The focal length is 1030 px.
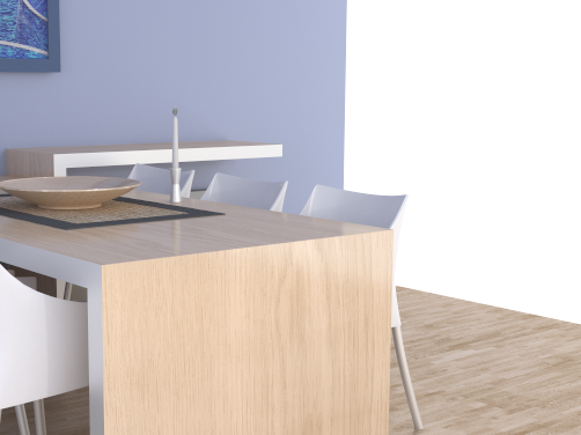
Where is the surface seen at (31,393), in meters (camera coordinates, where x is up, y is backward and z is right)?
(-0.44, -2.50, -0.64)

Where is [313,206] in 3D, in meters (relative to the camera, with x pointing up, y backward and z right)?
(0.04, -3.65, 0.08)

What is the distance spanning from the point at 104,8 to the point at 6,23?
57cm

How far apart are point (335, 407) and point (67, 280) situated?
0.91 metres

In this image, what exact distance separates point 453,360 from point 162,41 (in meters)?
2.20

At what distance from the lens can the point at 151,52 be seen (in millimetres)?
5191

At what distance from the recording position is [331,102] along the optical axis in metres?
6.05

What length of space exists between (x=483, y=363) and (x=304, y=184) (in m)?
2.01

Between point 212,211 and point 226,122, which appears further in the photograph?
point 226,122

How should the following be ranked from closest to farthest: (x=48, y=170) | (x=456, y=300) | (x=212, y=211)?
(x=212, y=211) < (x=48, y=170) < (x=456, y=300)

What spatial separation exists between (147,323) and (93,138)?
2.66 meters

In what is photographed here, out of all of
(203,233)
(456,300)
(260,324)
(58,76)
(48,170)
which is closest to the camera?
(260,324)

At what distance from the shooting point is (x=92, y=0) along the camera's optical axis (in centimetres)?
494

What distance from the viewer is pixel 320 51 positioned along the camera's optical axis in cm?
595

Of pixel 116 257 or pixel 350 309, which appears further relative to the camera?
pixel 350 309

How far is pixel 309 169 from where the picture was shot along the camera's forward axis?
5.99m

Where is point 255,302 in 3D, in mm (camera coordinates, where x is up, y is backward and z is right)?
(-228, -2745, -95)

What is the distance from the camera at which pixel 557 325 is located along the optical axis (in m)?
4.98

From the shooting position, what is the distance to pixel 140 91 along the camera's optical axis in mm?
5176

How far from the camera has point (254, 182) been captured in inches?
158

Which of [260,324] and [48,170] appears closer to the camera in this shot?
[260,324]

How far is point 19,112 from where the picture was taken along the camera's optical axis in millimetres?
4748

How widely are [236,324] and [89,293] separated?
0.43m
